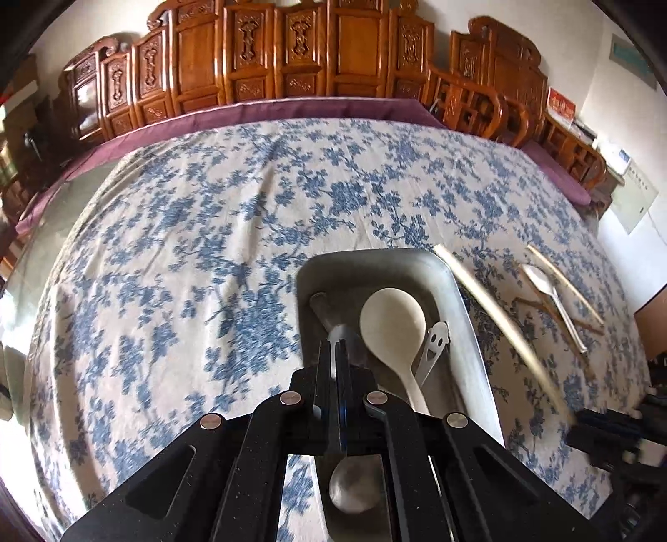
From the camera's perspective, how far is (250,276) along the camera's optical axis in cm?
24.1

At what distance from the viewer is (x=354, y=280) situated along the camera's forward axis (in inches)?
8.50

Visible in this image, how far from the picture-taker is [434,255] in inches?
7.72

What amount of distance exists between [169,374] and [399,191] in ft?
1.135

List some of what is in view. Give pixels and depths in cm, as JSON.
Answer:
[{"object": "white ladle", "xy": [392, 325], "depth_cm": 19.8}, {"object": "metal spoon", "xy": [348, 488], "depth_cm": 13.5}]

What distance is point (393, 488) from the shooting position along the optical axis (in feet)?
0.156

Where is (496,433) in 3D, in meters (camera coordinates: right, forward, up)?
(0.109, 0.124, -0.100)

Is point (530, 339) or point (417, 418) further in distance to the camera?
point (530, 339)

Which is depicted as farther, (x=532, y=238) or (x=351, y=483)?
(x=532, y=238)

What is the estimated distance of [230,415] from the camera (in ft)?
0.558

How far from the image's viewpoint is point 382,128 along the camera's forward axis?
1.499 feet

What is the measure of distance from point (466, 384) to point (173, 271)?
0.298m

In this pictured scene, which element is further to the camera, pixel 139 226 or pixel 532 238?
pixel 532 238

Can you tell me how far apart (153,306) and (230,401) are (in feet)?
0.428

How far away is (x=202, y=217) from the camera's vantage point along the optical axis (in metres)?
0.285

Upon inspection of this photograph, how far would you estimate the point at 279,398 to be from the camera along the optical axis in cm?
7.9

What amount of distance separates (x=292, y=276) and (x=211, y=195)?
0.181 m

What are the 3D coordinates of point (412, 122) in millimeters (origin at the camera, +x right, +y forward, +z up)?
(286, 758, 578)
